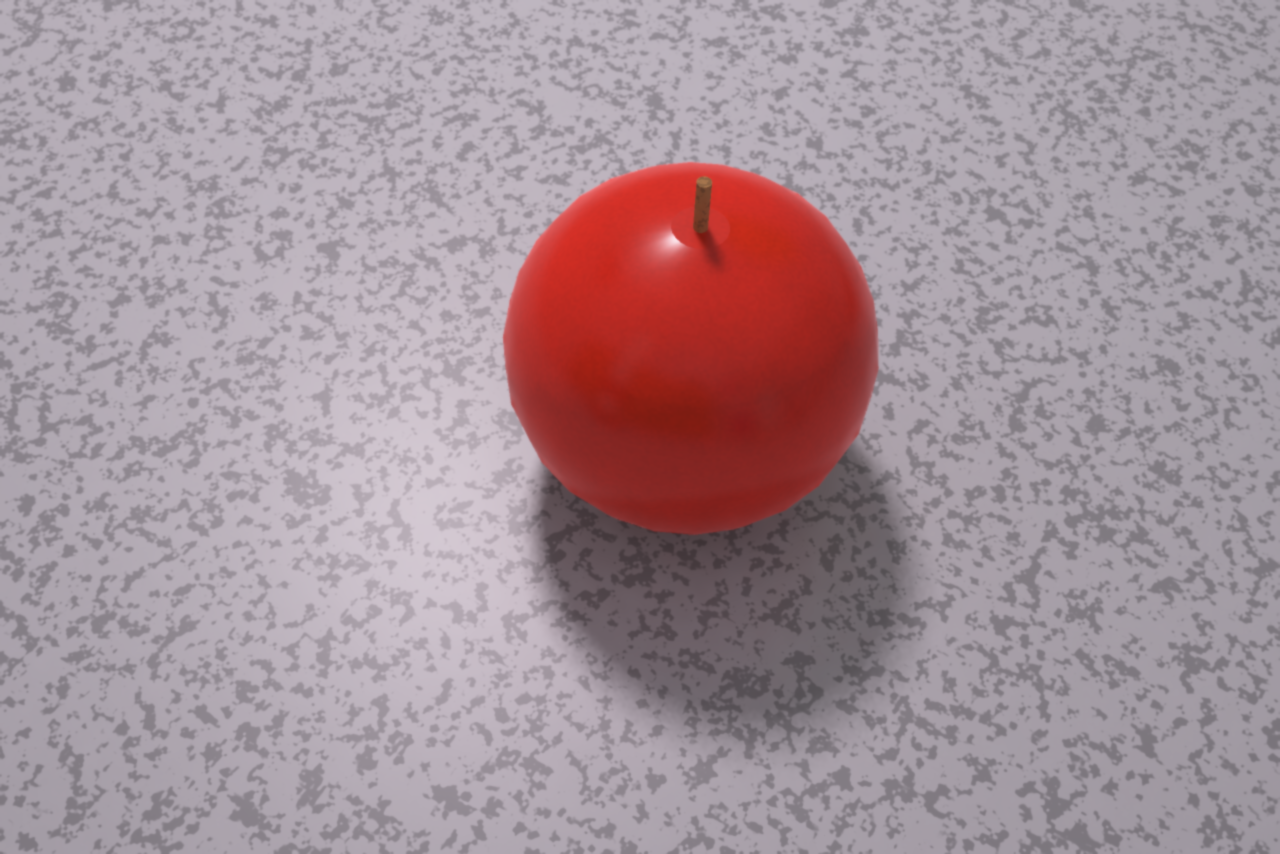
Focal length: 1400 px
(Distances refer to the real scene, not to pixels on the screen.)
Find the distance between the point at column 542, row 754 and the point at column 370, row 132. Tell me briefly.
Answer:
I'd say 16.3 cm.
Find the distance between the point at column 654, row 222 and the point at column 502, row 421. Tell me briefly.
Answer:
I'd say 6.8 cm.
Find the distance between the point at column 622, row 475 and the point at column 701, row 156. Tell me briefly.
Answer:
I'd say 12.2 cm.
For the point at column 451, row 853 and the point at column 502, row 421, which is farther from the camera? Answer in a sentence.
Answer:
The point at column 502, row 421 is the more distant one.
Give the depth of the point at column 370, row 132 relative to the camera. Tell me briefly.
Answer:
33.2 cm, roughly.
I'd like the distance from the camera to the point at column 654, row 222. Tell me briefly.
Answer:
23.1 cm or so.
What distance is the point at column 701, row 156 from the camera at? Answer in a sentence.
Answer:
The camera is 33.0 cm from the point at column 701, row 156.
